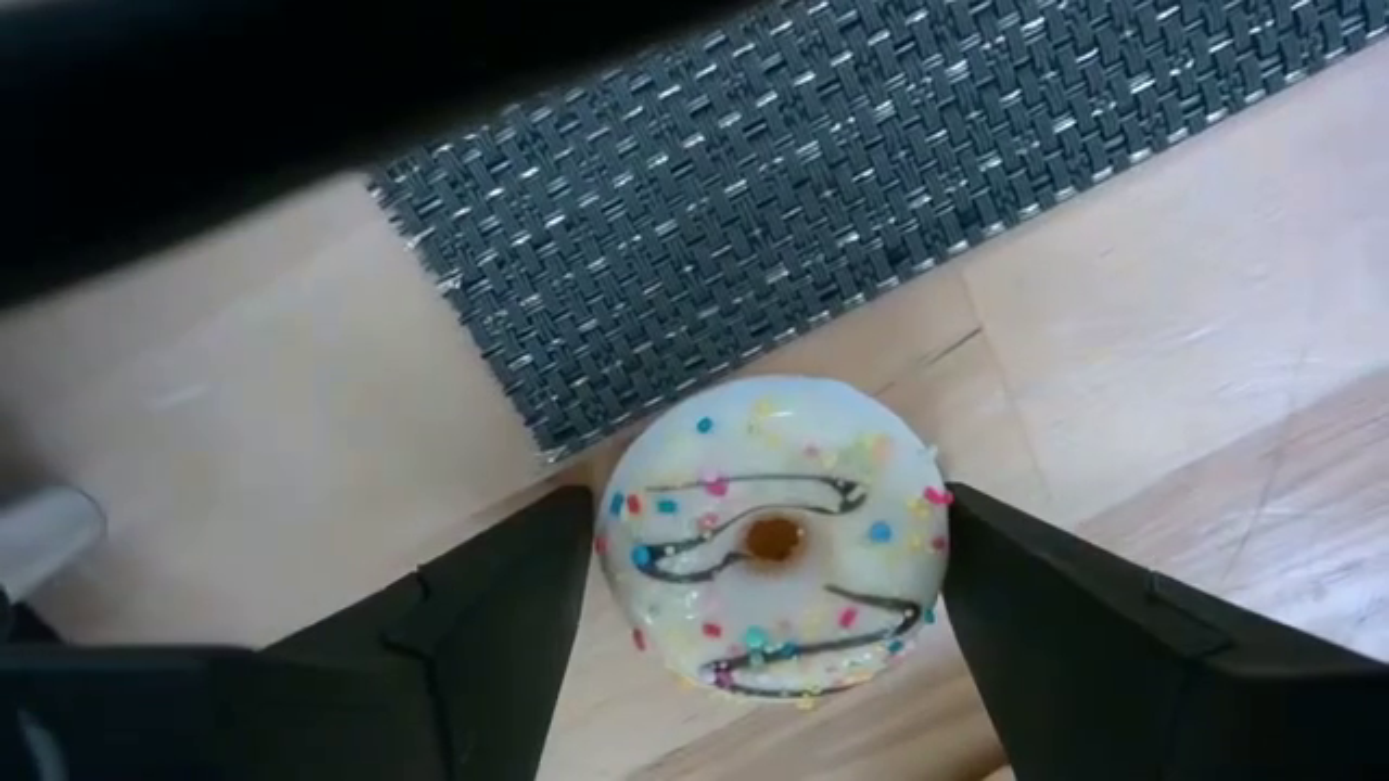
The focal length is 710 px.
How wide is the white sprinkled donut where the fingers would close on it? about 4.7 centimetres
